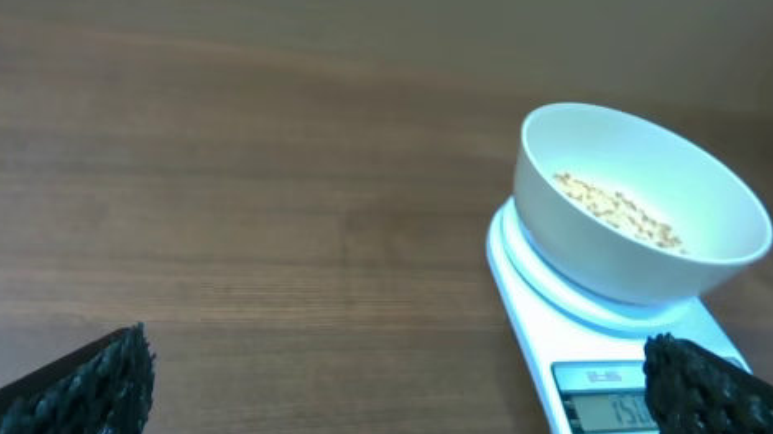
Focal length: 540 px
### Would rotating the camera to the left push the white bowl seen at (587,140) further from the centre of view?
Yes.

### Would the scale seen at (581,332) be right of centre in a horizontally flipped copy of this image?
No.

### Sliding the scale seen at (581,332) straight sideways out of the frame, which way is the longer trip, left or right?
Left.

